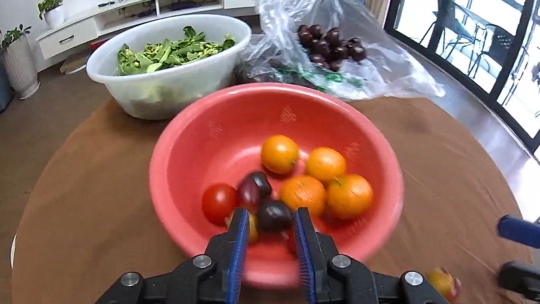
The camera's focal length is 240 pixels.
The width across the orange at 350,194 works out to 3.7 cm.
